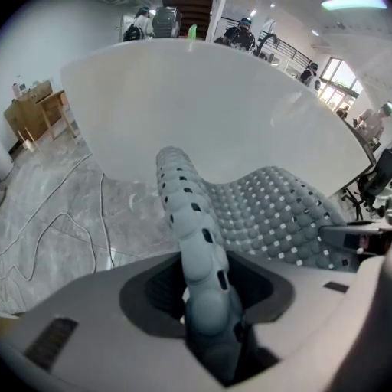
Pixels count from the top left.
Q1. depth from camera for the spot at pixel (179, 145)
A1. 15.4in from the camera.

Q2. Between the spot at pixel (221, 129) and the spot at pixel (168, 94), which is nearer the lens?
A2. The nearer one is the spot at pixel (168, 94).

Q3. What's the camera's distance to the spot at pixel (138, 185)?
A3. 23.2in or so.

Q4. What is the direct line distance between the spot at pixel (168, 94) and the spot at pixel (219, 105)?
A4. It comes to 5.6in.

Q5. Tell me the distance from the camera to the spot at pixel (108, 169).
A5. About 20.9in from the camera.

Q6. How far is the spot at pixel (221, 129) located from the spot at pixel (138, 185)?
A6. Roughly 19.2in.

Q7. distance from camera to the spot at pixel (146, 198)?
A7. Close to 22.1in.

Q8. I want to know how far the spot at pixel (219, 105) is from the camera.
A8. Roughly 10.3in from the viewpoint.

